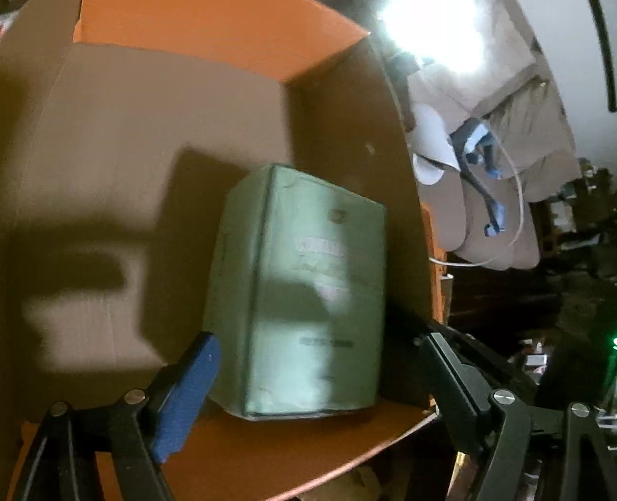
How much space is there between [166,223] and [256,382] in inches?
4.61

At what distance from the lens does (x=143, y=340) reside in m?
0.15

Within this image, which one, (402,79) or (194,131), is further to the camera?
(402,79)

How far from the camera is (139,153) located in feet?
0.56

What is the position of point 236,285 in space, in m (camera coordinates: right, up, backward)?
(-0.034, -0.016, -0.136)

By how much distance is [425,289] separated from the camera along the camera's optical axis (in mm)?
181

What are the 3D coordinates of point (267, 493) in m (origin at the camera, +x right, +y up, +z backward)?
(-0.018, -0.099, -0.091)

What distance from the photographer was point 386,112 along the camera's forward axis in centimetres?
20.5

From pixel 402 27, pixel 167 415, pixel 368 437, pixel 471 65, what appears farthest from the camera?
pixel 471 65

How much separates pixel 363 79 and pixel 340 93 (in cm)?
2.6

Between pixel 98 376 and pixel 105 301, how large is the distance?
46 millimetres

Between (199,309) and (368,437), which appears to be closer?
(368,437)

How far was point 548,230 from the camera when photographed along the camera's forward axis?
5.332 ft

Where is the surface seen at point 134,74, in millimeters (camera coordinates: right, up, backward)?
(-135, 136, -171)

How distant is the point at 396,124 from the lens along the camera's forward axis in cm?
20.0

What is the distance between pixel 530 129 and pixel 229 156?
1.37 m

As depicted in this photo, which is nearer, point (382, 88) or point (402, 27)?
point (382, 88)

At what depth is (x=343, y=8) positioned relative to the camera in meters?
0.55

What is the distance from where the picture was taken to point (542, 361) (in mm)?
1100

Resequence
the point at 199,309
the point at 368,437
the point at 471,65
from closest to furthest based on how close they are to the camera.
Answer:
1. the point at 368,437
2. the point at 199,309
3. the point at 471,65

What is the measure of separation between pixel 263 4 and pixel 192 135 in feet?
0.38

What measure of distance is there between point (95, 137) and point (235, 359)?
169 millimetres

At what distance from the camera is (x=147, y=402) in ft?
0.21
